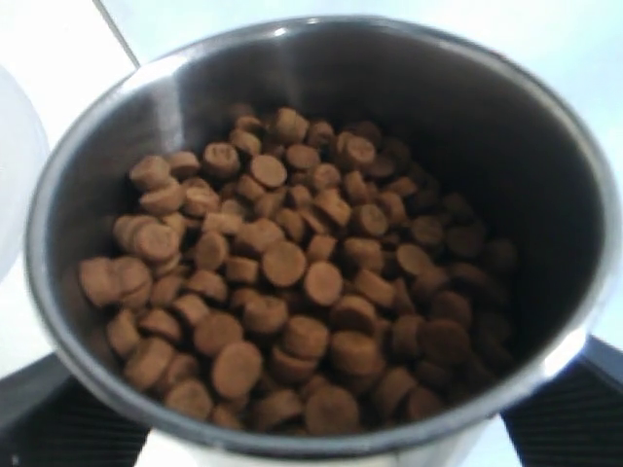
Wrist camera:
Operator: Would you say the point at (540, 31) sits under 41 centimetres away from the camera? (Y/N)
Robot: Y
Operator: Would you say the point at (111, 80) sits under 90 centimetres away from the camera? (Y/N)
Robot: Y
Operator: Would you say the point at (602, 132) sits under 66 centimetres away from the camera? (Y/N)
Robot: Y
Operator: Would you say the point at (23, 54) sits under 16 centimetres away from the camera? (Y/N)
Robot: N
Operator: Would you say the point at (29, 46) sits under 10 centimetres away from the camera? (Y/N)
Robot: N
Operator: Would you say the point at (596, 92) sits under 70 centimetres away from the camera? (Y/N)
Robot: Y
